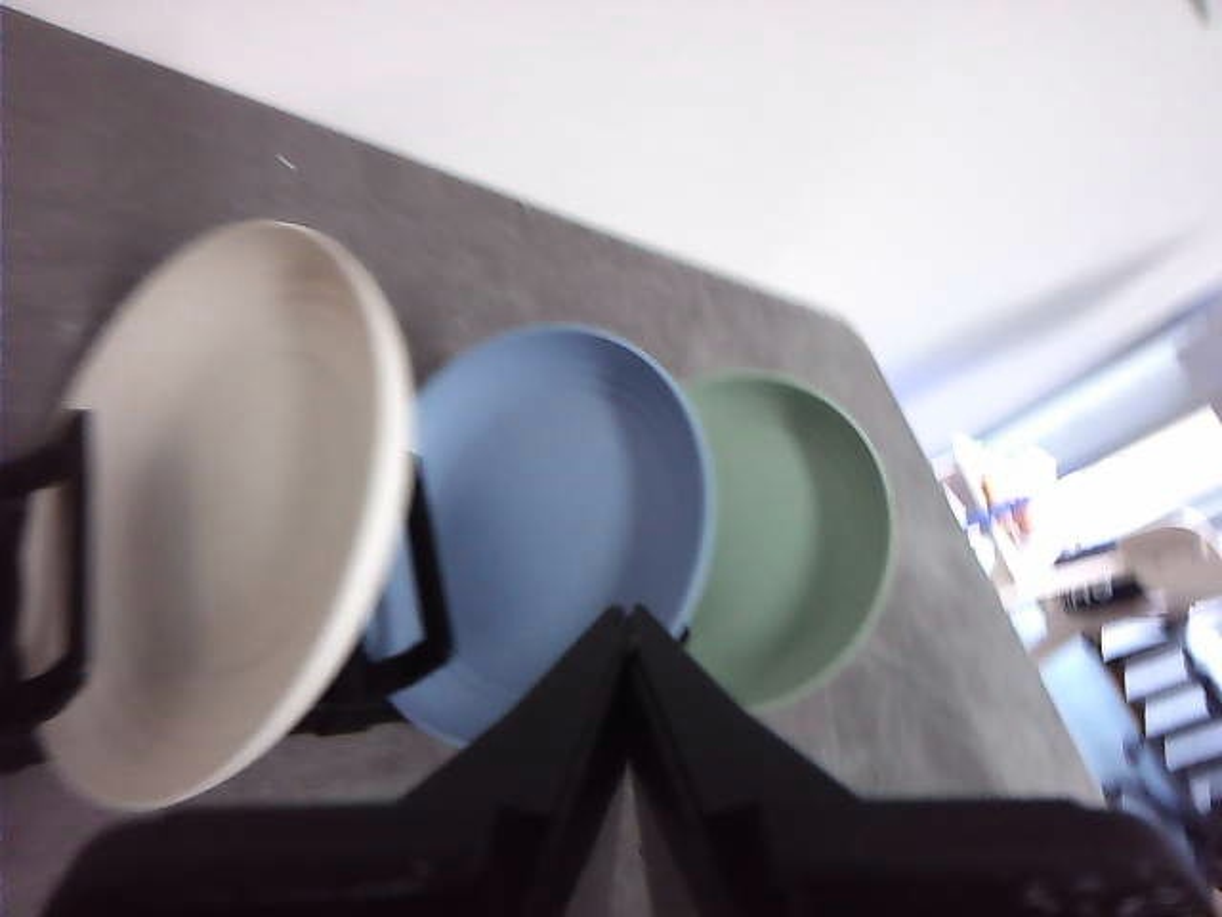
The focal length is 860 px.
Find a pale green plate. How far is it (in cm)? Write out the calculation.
Location: (802, 526)
Endpoints: (789, 381), (789, 698)
Apparent size = 698 − 381 = 317 px
Actual size ≈ 17.7 cm
Distance = focal length × actual size / apparent size = 860 × 17.7 / 317 = 48.0 cm
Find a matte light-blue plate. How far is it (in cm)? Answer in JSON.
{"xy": [556, 518], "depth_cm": 42.3}
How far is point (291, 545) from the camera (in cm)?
28.4
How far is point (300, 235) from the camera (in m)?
0.288
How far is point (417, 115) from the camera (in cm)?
63.5
